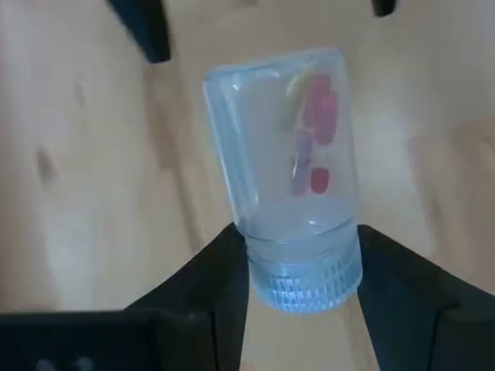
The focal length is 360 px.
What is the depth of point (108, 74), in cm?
17.7
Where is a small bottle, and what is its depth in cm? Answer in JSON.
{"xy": [278, 100], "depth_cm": 7.6}
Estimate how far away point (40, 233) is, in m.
0.179
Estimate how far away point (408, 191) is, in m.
0.150
